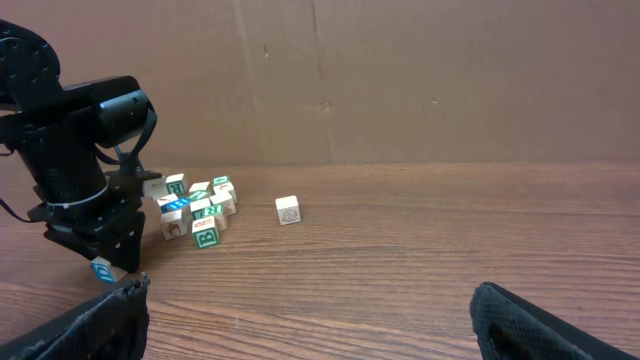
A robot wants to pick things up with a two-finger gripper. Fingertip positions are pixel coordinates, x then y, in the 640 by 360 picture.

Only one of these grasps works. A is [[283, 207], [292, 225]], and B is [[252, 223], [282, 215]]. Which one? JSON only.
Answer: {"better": "A", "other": "finger_hits_object"}

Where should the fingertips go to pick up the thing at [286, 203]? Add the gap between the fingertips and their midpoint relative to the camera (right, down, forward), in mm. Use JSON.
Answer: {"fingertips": [[273, 218], [302, 210]], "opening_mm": 44, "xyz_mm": [-43, 53, 482]}

